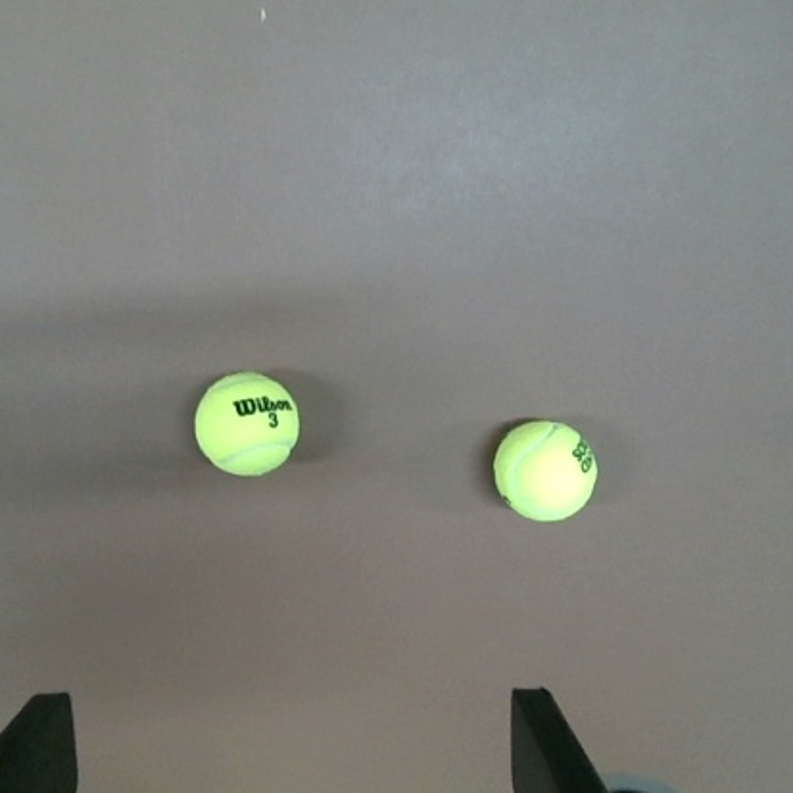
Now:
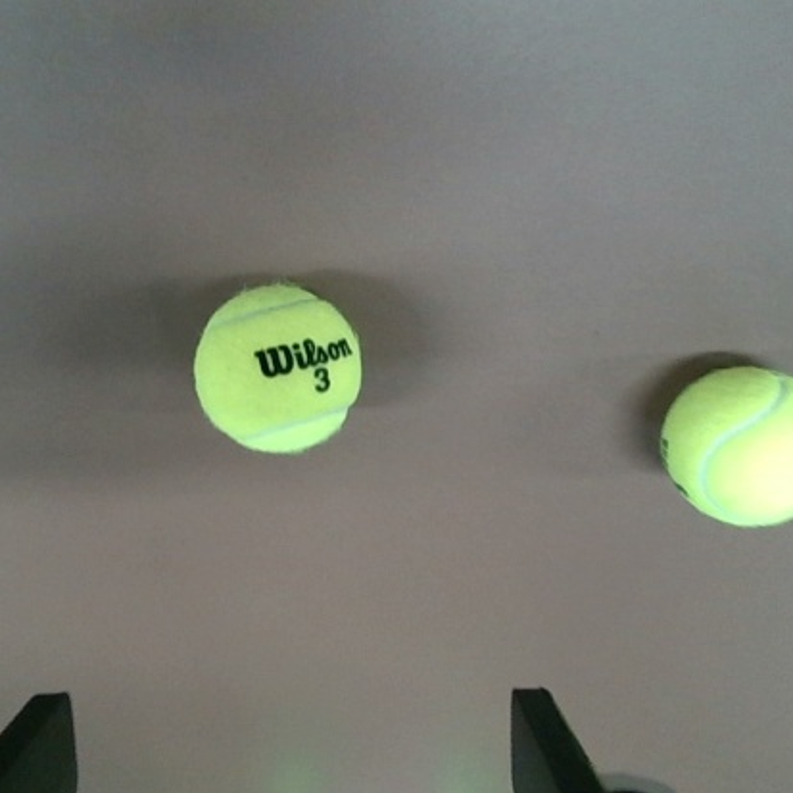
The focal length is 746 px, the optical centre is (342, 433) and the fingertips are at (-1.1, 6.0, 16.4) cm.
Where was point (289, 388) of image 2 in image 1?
[253, 424]
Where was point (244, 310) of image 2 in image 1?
[227, 382]
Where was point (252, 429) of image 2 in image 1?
[228, 452]
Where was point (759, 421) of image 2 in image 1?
[541, 444]
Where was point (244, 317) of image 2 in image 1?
[227, 385]
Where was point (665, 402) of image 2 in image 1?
[494, 448]
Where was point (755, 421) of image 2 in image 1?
[538, 444]
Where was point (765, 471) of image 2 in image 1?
[549, 475]
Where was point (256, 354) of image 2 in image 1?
[233, 403]
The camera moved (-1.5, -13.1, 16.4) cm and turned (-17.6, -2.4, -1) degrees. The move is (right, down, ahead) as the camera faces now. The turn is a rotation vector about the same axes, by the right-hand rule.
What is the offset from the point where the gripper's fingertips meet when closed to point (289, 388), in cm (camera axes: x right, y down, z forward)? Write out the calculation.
Match in image 1: (253, 424)
Lens distortion: small
Corrected for the turn = (253, 424) rotated by (17.6, 2.4, 1) degrees = (283, 186)
Shift in y = 186 − 388 = -202 px
Pixels from centre = 186 − 433 = -247 px
Depth = (focal length × move down − pixels from centre × move ahead) / shift = (746 × (-13.1) − (-247) × 16.4) / (-202) = (-9772.6 − (-4050.8)) / (-202) = -5721.8 / (-202) = 28.3 cm
Right of the camera = (x − centre x) × depth / focal length = (289 − 342) × 28.3 / 746 = -2.0 cm
Down from the camera = (y − centre y) × depth / focal length = (388 − 433) × 28.3 / 746 = -1.7 cm
Offset = (right, down, depth) − fingertips = (-2.0, -1.7, 28.3) − (-1.1, 6.0, 16.4) = (-0.9, -7.7, 11.9) cm
Is that point where the fingertips would close? no
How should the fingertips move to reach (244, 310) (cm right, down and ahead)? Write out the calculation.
Match in image 1: (227, 382)
Lens distortion: small
Corrected for the turn = (227, 382) rotated by (17.6, 2.4, 1) degrees = (255, 138)
Shift in y = 138 − 310 = -172 px
Pixels from centre = 138 − 433 = -295 px
Depth = (focal length × move down − pixels from centre × move ahead) / shift = (746 × (-13.1) − (-295) × 16.4) / (-172) = (-9772.6 − (-4838)) / (-172) = -4934.6 / (-172) = 28.7 cm
Right of the camera = (x − centre x) × depth / focal length = (244 − 342) × 28.7 / 746 = -3.8 cm
Down from the camera = (y − centre y) × depth / focal length = (310 − 433) × 28.7 / 746 = -4.7 cm
Offset = (right, down, depth) − fingertips = (-3.8, -4.7, 28.7) − (-1.1, 6.0, 16.4) = (-2.7, -10.7, 12.3) cm
Is that point where the fingertips would close? no
